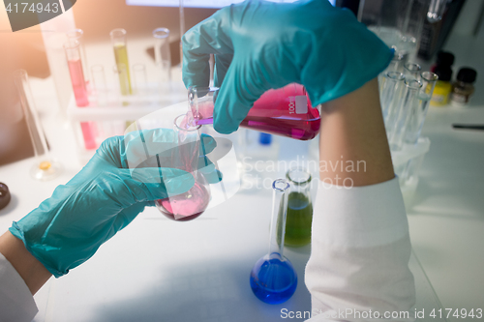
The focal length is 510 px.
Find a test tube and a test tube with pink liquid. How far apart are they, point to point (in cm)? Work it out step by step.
Test tube: at (35, 131), depth ≈ 68.5 cm
Test tube with pink liquid: at (79, 88), depth ≈ 65.7 cm
Gap across the image ≈ 8.7 cm
Depth gap = 68.5 - 65.7 = 2.8 cm
Straight-line distance = sqrt(gap across the image^2 + depth gap^2) = sqrt(8.7^2 + 2.8^2) = 9.1 cm
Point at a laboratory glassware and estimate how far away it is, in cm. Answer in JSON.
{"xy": [266, 111], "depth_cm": 52.6}
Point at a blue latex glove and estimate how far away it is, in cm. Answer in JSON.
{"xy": [103, 198], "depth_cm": 51.9}
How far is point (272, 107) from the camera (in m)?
0.52
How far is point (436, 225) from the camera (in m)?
0.64
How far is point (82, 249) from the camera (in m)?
0.53
